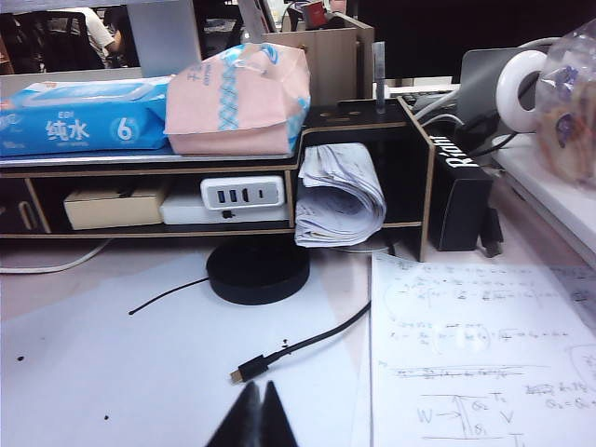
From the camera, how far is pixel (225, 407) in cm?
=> 28.4 centimetres.
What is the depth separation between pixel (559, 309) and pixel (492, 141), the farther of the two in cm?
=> 22.8 centimetres.
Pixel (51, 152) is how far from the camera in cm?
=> 39.4 centimetres.
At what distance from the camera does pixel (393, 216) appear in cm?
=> 41.4 centimetres.
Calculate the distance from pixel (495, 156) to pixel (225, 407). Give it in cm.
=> 45.7 centimetres.
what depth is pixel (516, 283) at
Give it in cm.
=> 38.8 centimetres.
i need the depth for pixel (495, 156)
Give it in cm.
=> 55.5 centimetres.
